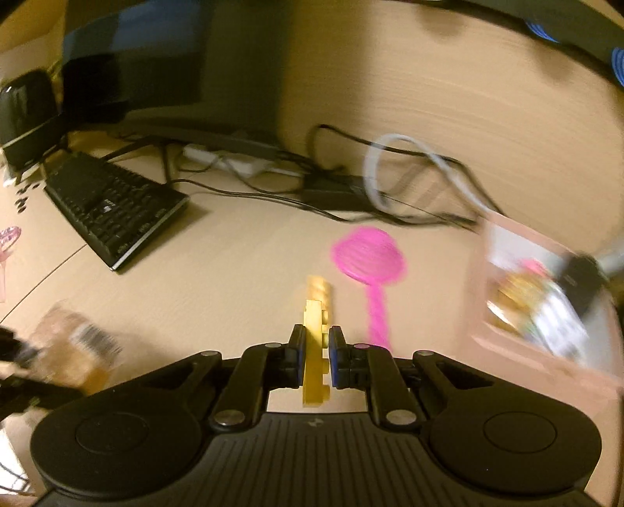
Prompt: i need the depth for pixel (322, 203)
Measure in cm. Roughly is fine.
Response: 40

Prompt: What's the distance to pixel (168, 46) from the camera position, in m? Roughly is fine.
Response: 0.29

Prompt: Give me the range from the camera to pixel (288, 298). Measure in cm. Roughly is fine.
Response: 29

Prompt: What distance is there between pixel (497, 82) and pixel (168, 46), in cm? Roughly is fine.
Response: 43

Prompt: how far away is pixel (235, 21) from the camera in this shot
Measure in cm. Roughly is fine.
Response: 24

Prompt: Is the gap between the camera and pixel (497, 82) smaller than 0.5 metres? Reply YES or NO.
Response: YES

